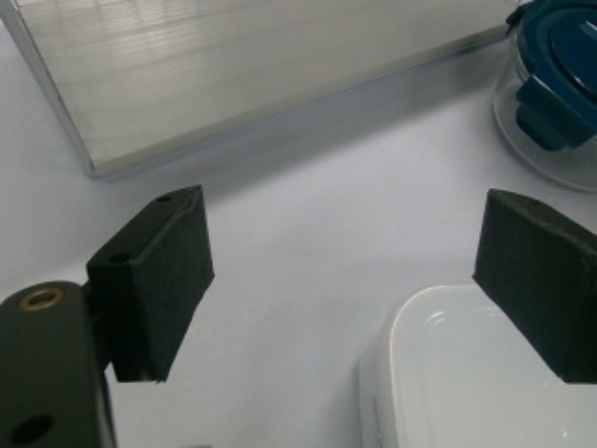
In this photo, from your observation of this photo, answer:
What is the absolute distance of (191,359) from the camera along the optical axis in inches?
7.77

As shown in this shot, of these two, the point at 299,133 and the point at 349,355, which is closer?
the point at 349,355

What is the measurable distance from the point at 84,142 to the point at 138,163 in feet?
0.102

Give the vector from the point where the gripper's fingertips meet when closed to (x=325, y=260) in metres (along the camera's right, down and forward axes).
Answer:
(0.006, 0.025, 0.125)

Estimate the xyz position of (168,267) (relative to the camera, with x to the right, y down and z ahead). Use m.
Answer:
(-0.027, 0.009, 0.086)

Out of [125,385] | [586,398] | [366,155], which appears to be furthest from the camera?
[366,155]

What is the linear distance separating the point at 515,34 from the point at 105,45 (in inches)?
10.85

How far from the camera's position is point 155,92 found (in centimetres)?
26.2

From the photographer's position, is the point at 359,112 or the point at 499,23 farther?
the point at 499,23

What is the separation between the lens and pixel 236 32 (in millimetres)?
300

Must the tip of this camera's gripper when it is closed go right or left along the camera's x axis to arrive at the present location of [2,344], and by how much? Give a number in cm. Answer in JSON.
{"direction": "left", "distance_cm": 5.4}

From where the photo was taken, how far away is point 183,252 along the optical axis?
93mm

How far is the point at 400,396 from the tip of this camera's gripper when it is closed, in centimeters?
7.8

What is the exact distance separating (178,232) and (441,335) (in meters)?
0.108

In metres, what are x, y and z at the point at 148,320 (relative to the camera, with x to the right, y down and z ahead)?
(-0.028, 0.018, 0.077)

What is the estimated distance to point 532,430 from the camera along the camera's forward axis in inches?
5.35

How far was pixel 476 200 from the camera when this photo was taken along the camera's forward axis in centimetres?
26.9

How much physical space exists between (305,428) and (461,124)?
9.50 inches

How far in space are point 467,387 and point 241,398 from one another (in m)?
0.103

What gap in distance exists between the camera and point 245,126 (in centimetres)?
26.9

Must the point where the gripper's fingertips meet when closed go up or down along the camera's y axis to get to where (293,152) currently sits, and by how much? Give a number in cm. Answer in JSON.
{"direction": "up", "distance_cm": 4.3}

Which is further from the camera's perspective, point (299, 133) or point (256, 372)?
point (299, 133)

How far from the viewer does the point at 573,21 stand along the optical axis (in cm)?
26.3

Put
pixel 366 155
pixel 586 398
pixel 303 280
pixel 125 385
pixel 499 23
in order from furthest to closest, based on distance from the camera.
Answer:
pixel 499 23, pixel 366 155, pixel 303 280, pixel 125 385, pixel 586 398

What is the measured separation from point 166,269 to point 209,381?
0.128 meters

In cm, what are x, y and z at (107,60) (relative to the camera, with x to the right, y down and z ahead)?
(-12.6, -10.7, 27.1)

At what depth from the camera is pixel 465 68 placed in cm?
34.0
